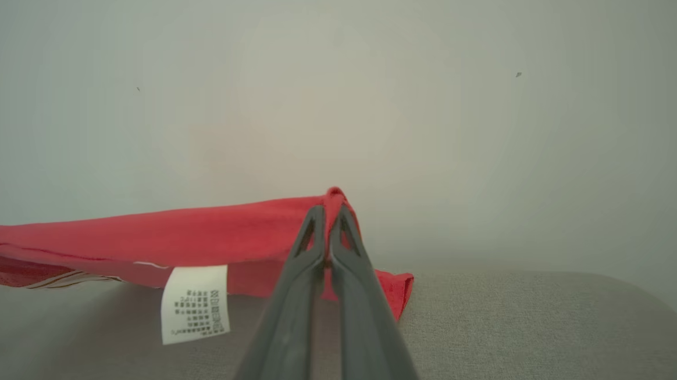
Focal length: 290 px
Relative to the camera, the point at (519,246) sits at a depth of 20.0 inches.
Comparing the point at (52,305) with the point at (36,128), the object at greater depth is the point at (36,128).
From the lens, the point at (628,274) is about 20.0 inches away.
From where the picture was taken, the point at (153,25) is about 15.9 inches away.
